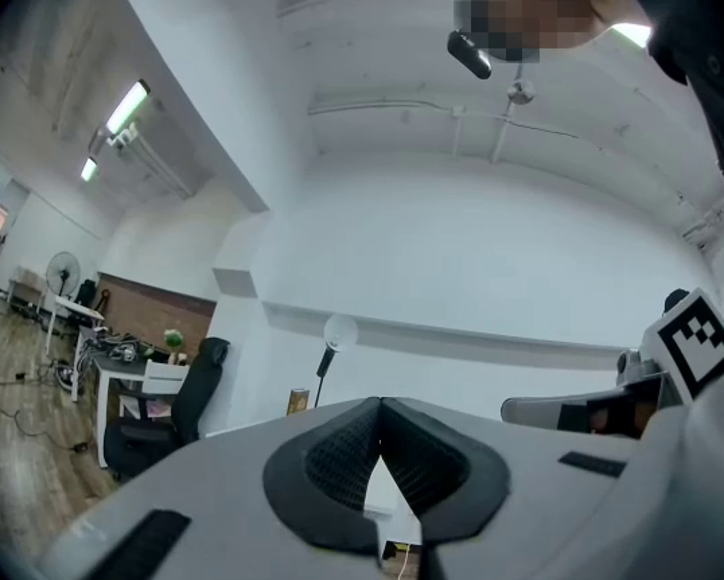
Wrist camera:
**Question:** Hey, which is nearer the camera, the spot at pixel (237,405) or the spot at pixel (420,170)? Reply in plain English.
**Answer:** Depth-wise, of the spot at pixel (237,405) and the spot at pixel (420,170), the nearer is the spot at pixel (237,405).

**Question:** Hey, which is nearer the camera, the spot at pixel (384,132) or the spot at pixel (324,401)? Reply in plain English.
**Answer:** Depth-wise, of the spot at pixel (384,132) and the spot at pixel (324,401), the nearer is the spot at pixel (324,401).

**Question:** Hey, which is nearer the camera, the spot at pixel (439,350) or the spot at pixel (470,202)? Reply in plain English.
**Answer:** Depth-wise, of the spot at pixel (439,350) and the spot at pixel (470,202), the nearer is the spot at pixel (439,350).

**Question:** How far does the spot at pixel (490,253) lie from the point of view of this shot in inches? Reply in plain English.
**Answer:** Measured from the camera, the spot at pixel (490,253) is 45.5 inches away.

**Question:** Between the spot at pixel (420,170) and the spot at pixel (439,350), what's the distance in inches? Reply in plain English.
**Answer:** In the real scene, the spot at pixel (420,170) and the spot at pixel (439,350) are separated by 57.1 inches, point to point.

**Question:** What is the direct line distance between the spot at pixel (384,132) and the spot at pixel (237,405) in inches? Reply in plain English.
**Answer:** The vector from the spot at pixel (384,132) to the spot at pixel (237,405) has a length of 94.6 inches.

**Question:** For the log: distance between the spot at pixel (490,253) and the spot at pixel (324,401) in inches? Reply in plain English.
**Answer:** The straight-line distance between the spot at pixel (490,253) and the spot at pixel (324,401) is 55.5 inches.

